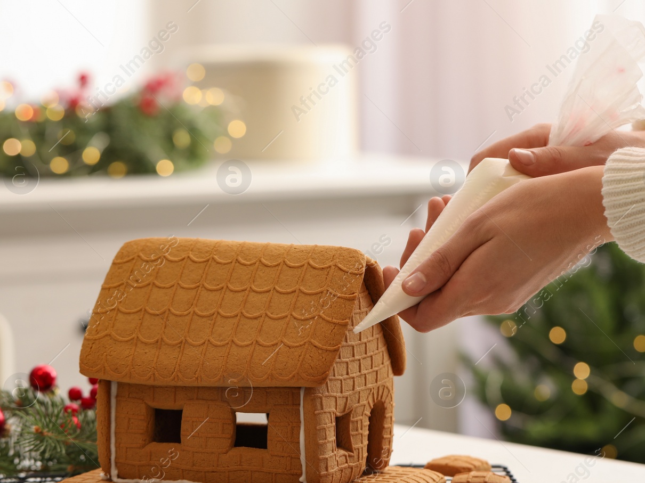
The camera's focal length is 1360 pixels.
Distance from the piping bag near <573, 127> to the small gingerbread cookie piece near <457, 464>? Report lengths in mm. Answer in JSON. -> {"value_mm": 233}
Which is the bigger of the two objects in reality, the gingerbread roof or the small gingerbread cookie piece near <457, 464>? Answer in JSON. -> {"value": "gingerbread roof"}
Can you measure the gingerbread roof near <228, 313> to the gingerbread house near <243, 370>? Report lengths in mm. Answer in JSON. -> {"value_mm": 41}
